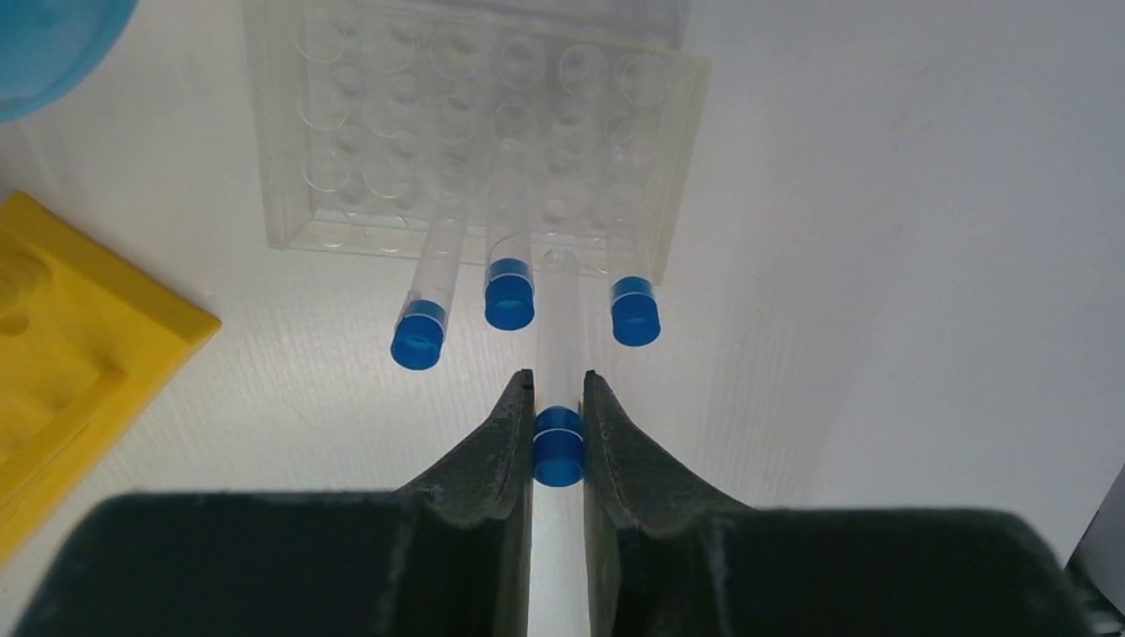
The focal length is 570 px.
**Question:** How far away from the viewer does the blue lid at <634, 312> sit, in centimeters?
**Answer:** 15.0 cm

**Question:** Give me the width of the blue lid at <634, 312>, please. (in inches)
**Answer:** 0.5 in

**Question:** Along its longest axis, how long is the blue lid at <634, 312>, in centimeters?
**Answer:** 1.9 cm

